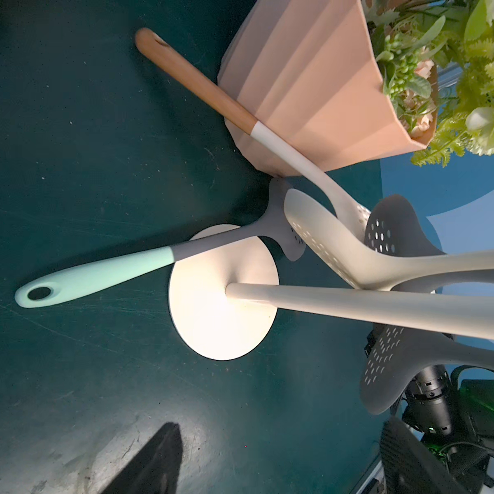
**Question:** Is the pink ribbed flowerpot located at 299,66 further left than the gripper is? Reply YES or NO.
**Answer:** NO

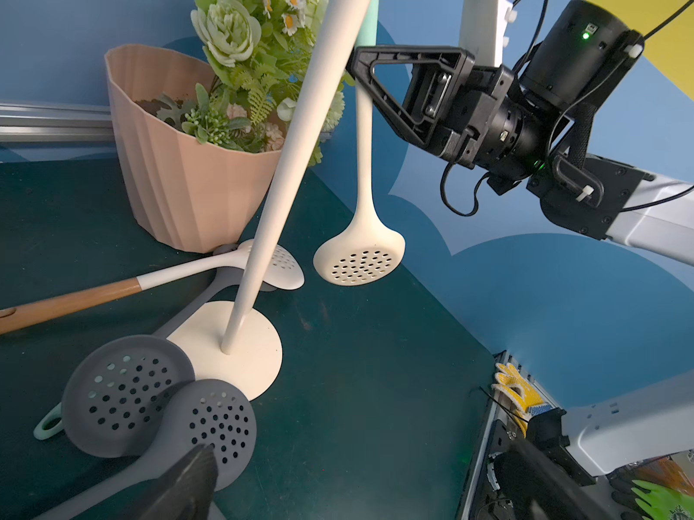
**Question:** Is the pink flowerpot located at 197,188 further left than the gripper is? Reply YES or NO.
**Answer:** YES

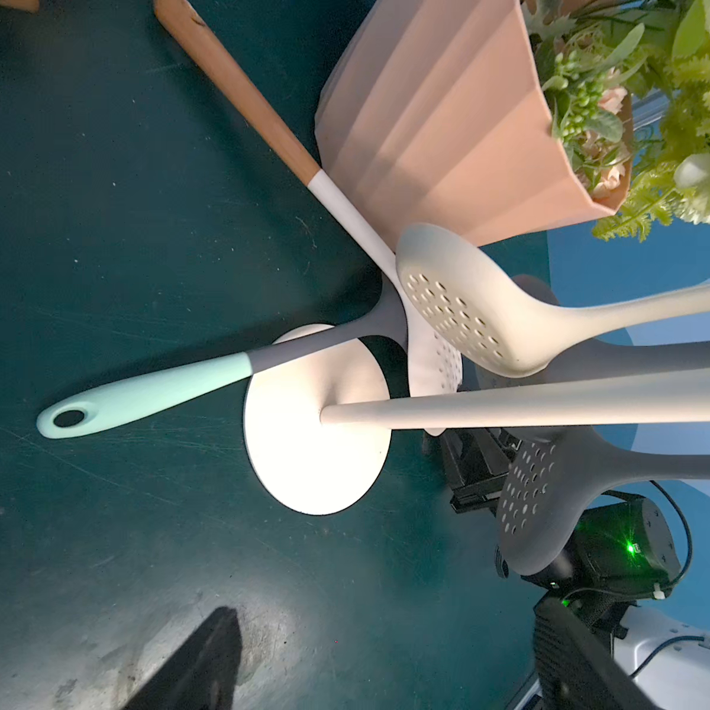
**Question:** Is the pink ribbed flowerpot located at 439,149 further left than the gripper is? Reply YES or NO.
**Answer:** NO

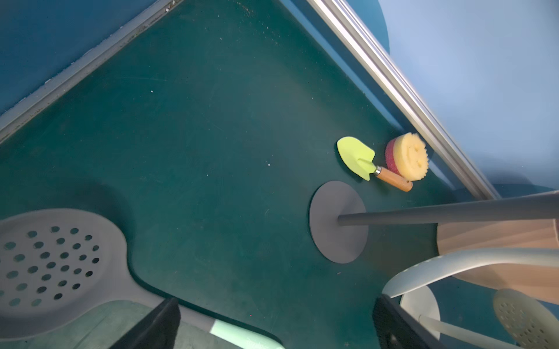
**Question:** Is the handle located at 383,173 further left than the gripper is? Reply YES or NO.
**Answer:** NO

